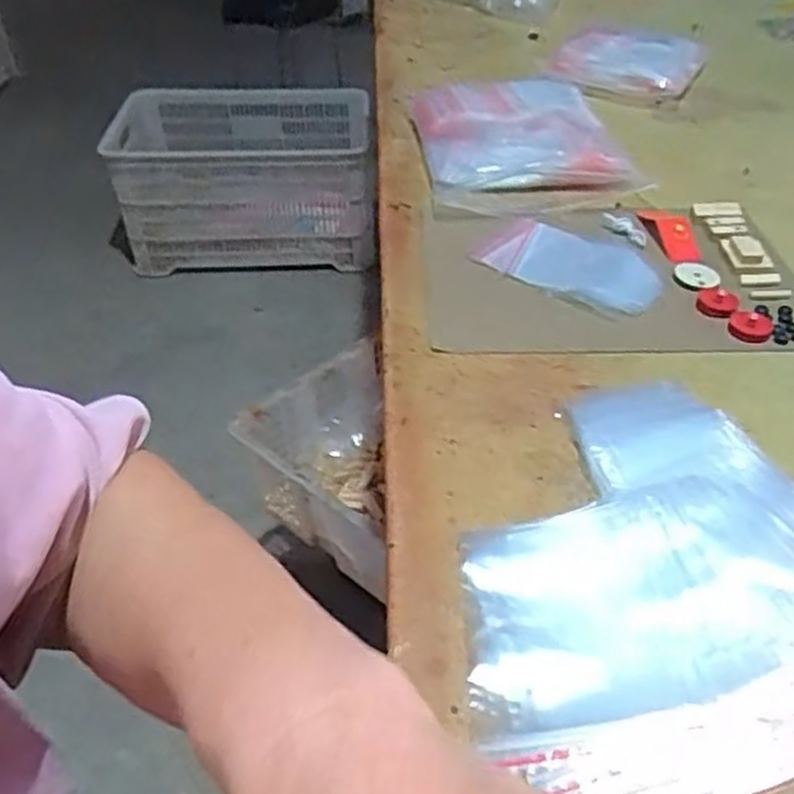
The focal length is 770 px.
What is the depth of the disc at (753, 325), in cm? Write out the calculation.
Edges: (727, 326), (773, 326)
True size ≈ 3.2 cm
Apparent size = 773 - 727 = 46 px
Depth = focal length * true size / apparent size = 770 * 3.2 / 46 = 53.6 cm
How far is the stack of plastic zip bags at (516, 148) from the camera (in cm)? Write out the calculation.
Edges: (434, 194), (653, 183)
True size ≈ 20.9 cm
Apparent size = sqrt((653 - 434)^2 + (194 - 183)^2) = 219 px
Depth = focal length * true size / apparent size = 770 * 20.9 / 219 = 73.5 cm
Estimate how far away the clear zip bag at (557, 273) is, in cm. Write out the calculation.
Edges: (491, 240), (659, 296)
True size ≈ 13.5 cm
Apparent size = sqrt((659 - 491)^2 + (296 - 240)^2) = 177 px
Depth = focal length * true size / apparent size = 770 * 13.5 / 177 = 58.7 cm
